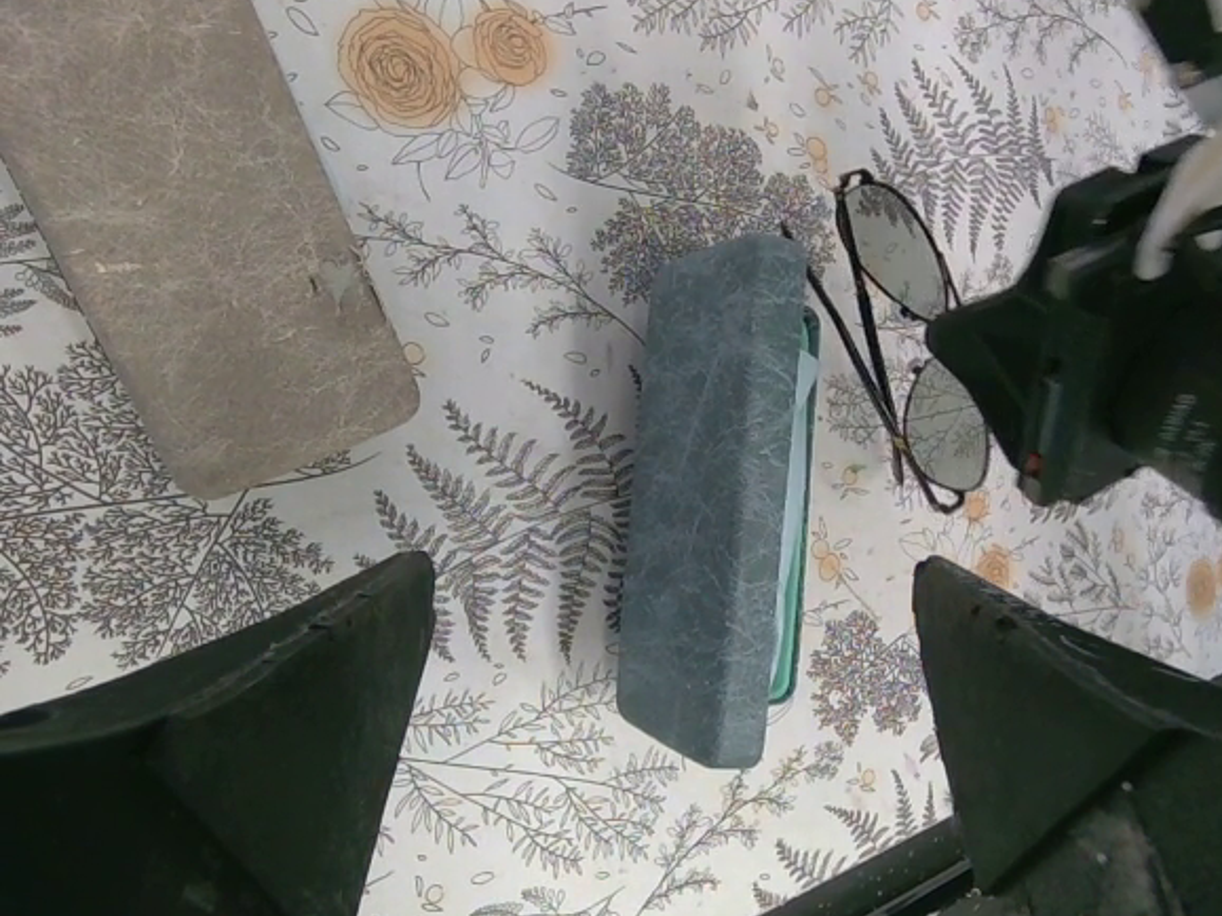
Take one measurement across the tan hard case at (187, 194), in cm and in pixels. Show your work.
True span ≈ 6.6 cm
Edge pixels: (54, 253), (309, 141)
Span in pixels = √((309 − 54)² + (253 − 141)²) = 279 px
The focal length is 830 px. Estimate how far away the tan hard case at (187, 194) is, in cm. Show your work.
Depth = focal length × true span ÷ span in pixels = 830 × 6.6 ÷ 279 = 19.6 cm
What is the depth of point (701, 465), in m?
0.254
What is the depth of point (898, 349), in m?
0.389
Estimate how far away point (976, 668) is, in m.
0.116
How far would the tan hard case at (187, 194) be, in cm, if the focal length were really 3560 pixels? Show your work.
Depth = focal length × true span ÷ span in pixels = 3560 × 6.6 ÷ 279 = 84.2 cm
